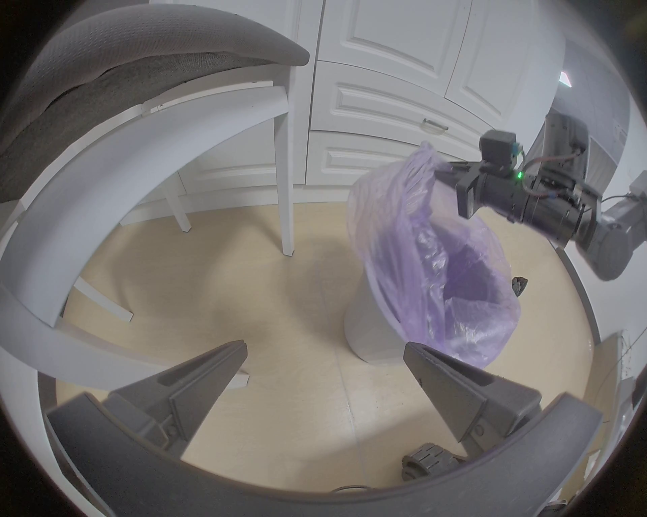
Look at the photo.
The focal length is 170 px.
Given the surface at column 298, row 205 and the surface at column 225, row 178, return the one farther from the camera.
A: the surface at column 298, row 205
B: the surface at column 225, row 178
Answer: A: the surface at column 298, row 205
What is the depth value of the surface at column 379, row 371?
A: 4in
B: 7in
C: 13in
Answer: C: 13in
Please tell me the depth of the surface at column 423, row 137 as seen from the camera.
A: 18in
B: 34in
Answer: A: 18in
What's the depth to the surface at column 217, row 143? (Unit: inches)
Answer: 4in
From where this photo was taken, how far away is the surface at column 178, row 315?
A: 13in
B: 24in
Answer: A: 13in
